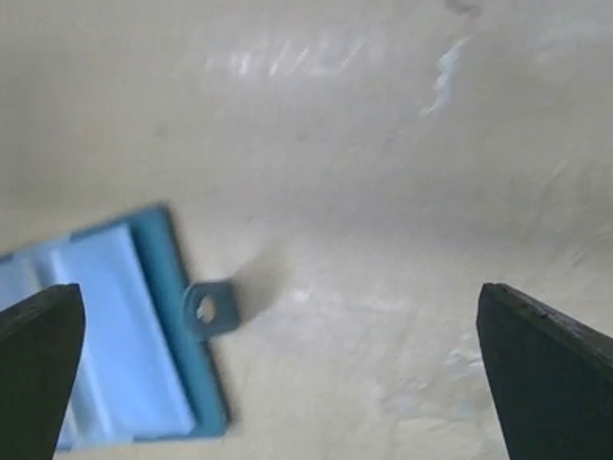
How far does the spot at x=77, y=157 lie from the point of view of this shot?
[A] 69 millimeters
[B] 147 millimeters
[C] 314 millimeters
C
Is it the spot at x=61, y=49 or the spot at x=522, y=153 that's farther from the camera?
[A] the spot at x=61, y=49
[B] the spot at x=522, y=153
A
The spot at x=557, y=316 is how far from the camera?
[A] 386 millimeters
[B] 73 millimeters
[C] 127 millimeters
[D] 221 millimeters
C
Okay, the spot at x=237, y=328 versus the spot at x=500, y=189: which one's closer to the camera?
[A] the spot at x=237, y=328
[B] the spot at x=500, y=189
B
